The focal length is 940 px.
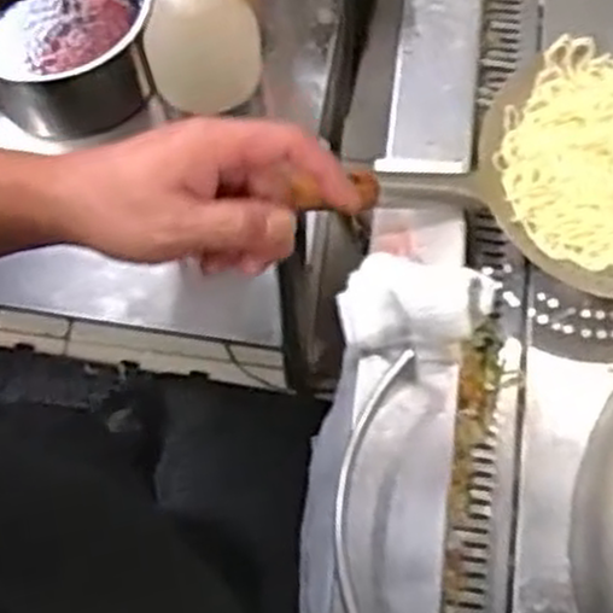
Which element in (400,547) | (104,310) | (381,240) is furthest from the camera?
(104,310)

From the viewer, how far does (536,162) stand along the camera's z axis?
85.1 cm

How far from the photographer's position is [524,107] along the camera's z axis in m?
0.862

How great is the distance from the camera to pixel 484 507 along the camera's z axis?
2.690 feet

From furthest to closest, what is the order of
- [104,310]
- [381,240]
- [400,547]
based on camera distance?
1. [104,310]
2. [381,240]
3. [400,547]

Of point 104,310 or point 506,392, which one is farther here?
point 104,310

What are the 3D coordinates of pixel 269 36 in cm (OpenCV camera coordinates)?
(-3.7, -26.8, 92.9)

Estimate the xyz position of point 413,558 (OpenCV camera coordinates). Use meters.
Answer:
(0.083, 0.195, 0.737)

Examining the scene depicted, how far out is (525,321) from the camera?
2.862 feet

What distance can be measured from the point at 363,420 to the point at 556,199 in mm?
281

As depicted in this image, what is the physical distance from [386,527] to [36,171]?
424 millimetres

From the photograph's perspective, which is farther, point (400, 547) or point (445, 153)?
point (445, 153)

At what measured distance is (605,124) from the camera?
86.5 centimetres

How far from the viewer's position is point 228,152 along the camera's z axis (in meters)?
0.450

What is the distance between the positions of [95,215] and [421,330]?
359mm

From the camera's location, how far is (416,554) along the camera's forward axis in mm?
738

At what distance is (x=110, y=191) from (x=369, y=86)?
51.15 inches

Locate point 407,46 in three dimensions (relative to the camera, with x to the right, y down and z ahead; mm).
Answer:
(98, -253, 904)

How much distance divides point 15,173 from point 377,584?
0.434 meters

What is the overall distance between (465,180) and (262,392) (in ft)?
2.709

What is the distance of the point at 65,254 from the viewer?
142.5 centimetres

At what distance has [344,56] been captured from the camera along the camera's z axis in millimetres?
1949
